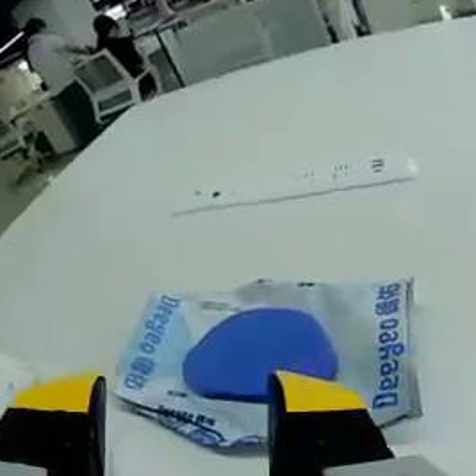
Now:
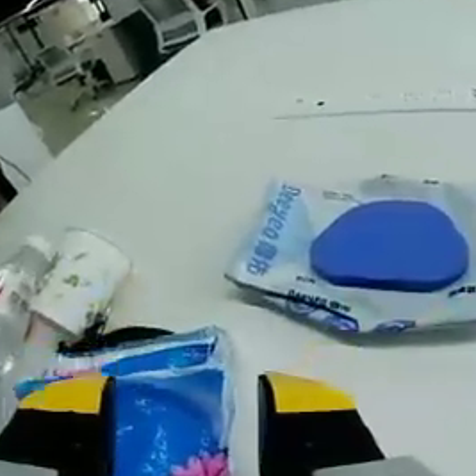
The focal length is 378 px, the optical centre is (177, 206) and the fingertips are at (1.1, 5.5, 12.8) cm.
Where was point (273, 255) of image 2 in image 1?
[150, 370]
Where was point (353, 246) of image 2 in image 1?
[224, 359]
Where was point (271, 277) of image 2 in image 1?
[146, 391]
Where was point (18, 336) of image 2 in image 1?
out of view
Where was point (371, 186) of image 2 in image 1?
[247, 292]
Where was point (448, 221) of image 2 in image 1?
[318, 329]
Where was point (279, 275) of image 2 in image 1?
[153, 389]
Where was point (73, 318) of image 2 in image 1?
out of view
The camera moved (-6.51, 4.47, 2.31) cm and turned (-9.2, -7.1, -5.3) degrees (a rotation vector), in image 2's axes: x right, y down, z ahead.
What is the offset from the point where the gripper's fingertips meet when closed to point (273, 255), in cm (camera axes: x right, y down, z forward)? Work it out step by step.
Same point in image 1: (150, 370)
Lens distortion: too large to triangulate
Depth ~ 26.3 cm
Right of the camera ~ 6.9 cm
Down from the camera ~ 3.5 cm
Offset = (right, down, depth) - fingertips = (6.9, 3.5, 26.3) - (1.1, 5.5, 12.8) = (5.8, -2.0, 13.5) cm
Between the fingers? no
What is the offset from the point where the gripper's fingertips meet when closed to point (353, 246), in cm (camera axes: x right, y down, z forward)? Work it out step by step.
Same point in image 1: (224, 359)
Lens distortion: too large to triangulate
Depth ~ 23.4 cm
Right of the camera ~ 11.9 cm
Down from the camera ~ 2.7 cm
Offset = (right, down, depth) - fingertips = (11.9, 2.7, 23.4) - (1.1, 5.5, 12.8) = (10.8, -2.8, 10.6) cm
Between the fingers? no
